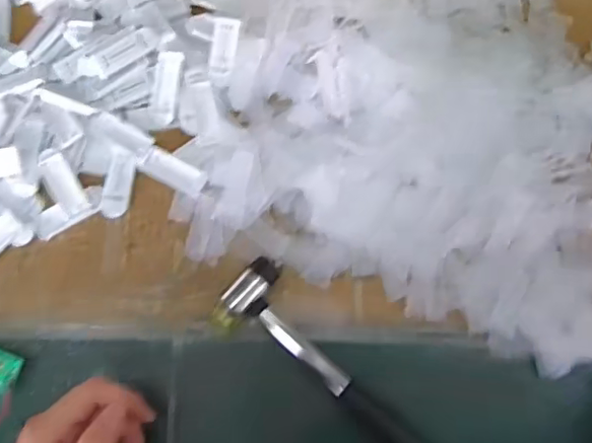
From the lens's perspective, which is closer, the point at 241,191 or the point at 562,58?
the point at 241,191

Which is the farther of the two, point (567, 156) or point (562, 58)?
point (562, 58)

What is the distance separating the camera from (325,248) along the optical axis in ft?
1.449

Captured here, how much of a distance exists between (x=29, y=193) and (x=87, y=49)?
0.128 meters

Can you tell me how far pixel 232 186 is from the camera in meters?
0.432

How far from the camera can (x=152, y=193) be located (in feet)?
1.472

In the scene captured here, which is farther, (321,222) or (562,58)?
(562,58)

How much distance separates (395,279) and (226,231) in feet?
0.424

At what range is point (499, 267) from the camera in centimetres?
43.0

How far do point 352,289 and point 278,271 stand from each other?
5.8 cm

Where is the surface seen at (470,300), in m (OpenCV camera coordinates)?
(0.126, 0.057, 0.432)

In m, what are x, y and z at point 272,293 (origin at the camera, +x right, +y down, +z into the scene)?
(-0.018, 0.054, 0.439)

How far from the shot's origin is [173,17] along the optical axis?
48.0 centimetres

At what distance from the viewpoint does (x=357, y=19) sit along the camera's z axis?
17.57 inches

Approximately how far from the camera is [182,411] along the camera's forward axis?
422 millimetres

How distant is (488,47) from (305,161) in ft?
0.613

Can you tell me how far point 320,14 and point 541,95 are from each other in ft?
0.603

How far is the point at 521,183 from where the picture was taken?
43.1cm

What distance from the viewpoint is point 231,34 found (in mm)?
457

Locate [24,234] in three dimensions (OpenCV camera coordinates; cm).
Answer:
(-20.7, 1.0, 43.0)

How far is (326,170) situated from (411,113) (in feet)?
0.247
